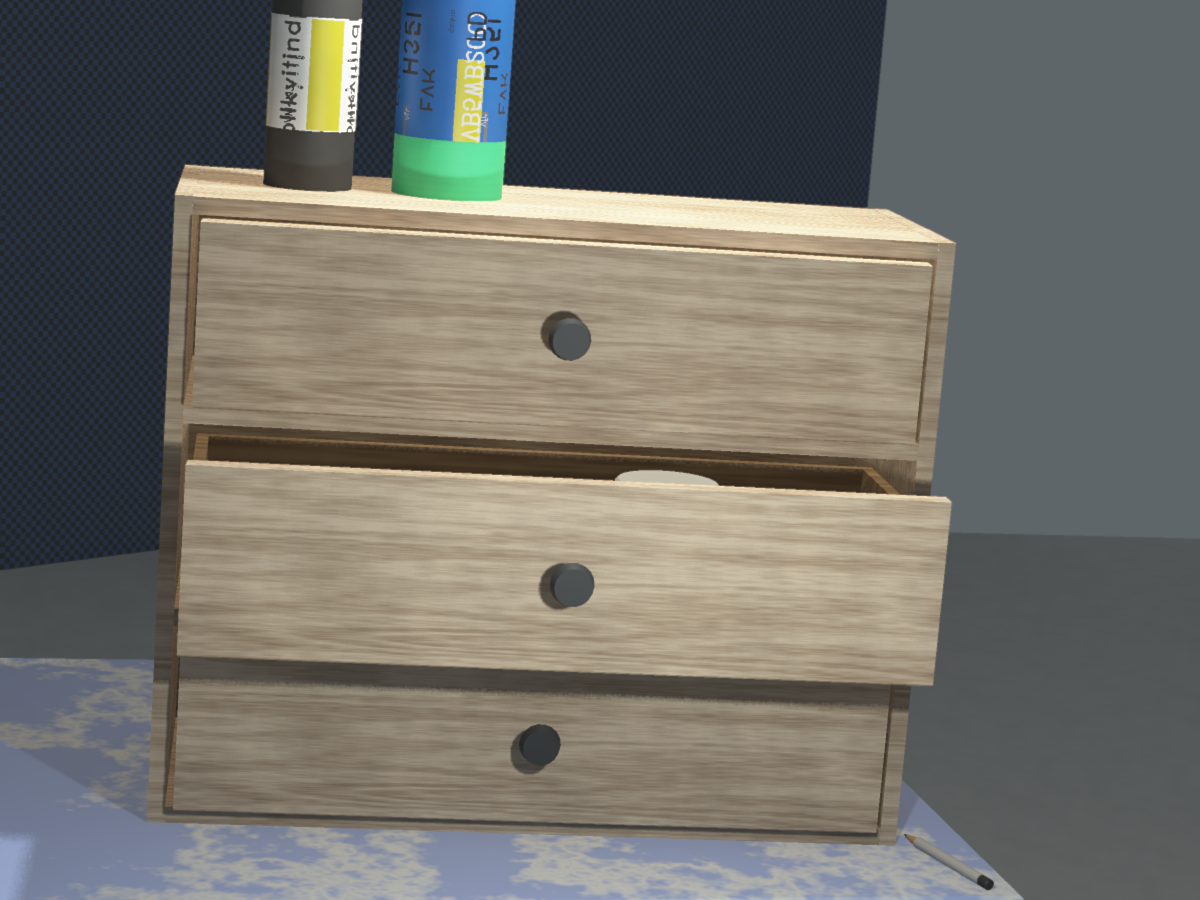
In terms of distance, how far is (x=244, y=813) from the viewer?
1785mm

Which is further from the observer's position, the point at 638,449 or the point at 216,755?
the point at 638,449

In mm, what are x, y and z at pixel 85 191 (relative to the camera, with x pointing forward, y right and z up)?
(5634, -1087, 546)

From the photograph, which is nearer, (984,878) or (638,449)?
(984,878)

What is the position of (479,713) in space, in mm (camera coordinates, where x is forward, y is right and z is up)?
(1778, -80, -176)

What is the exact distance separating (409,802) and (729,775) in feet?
0.712

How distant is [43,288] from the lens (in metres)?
5.607

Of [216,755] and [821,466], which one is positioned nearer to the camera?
[216,755]

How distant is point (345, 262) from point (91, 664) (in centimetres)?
56.9

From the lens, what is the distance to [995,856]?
4.334 metres

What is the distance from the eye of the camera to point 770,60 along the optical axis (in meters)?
7.059

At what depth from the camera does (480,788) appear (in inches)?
70.41

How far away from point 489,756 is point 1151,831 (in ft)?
9.678

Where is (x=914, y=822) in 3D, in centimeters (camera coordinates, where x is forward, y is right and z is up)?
(189.8, 22.4, -26.5)

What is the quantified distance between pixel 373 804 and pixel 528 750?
114mm

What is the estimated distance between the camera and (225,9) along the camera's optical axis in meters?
5.798

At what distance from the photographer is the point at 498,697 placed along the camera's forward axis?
177.7 cm

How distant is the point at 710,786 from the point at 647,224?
384 millimetres

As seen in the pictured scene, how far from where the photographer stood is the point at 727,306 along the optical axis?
1.743m

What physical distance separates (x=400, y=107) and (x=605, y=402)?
250 millimetres

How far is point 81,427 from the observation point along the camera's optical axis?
574.0cm
